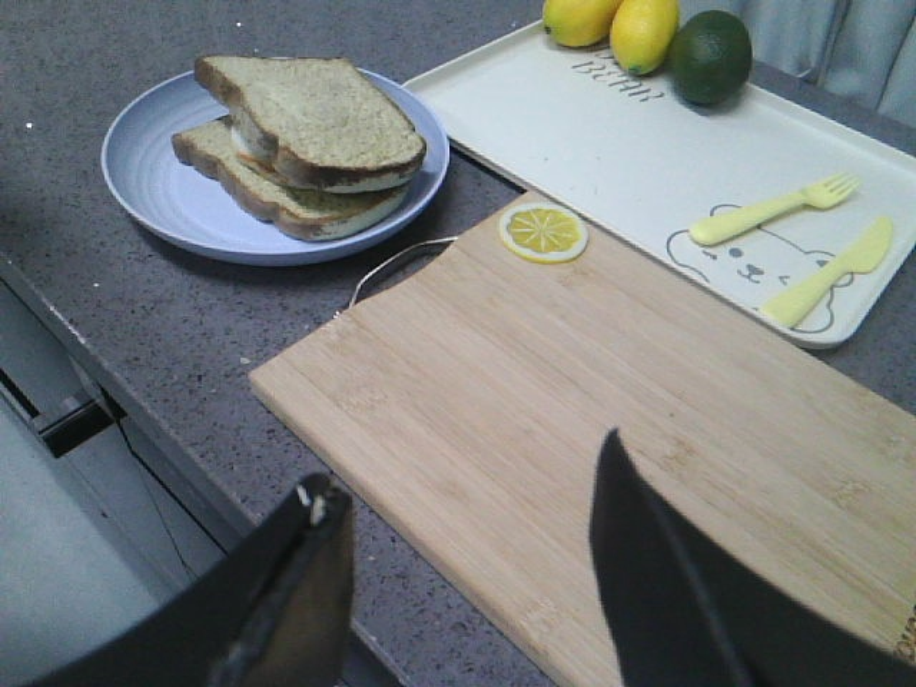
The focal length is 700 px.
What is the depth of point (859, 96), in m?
0.652
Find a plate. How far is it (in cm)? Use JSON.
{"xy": [182, 206], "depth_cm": 46.5}
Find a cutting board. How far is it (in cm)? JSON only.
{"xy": [463, 397], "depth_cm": 36.5}
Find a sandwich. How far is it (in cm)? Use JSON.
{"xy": [312, 149], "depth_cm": 42.3}
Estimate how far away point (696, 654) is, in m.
0.067
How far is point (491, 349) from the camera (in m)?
0.388
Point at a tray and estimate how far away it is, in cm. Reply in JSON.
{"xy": [603, 139], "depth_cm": 56.7}
